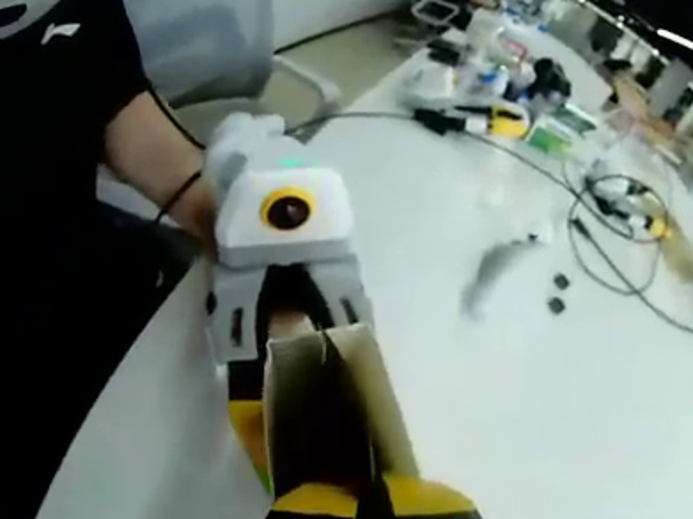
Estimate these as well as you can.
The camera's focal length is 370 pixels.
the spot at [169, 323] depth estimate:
27 centimeters
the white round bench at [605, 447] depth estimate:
28 centimeters
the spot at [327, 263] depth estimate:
23 centimeters
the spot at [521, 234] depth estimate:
45 centimeters
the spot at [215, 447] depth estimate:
22 centimeters
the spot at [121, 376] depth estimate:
23 centimeters
